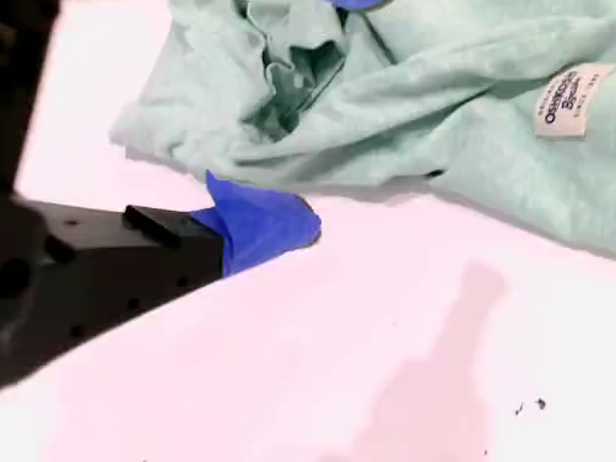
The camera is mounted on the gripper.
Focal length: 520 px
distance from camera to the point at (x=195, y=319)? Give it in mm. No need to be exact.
Roughly 249 millimeters.
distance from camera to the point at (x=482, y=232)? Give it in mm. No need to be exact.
Roughly 187 millimeters.
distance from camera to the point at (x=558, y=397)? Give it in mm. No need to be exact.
Roughly 156 millimeters.
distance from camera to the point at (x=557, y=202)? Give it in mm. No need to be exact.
Roughly 166 millimeters.
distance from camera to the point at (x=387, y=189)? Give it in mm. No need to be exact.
Roughly 217 millimeters.
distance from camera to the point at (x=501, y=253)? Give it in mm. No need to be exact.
Roughly 181 millimeters.
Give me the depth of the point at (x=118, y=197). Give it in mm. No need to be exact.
Roughly 314 millimeters.
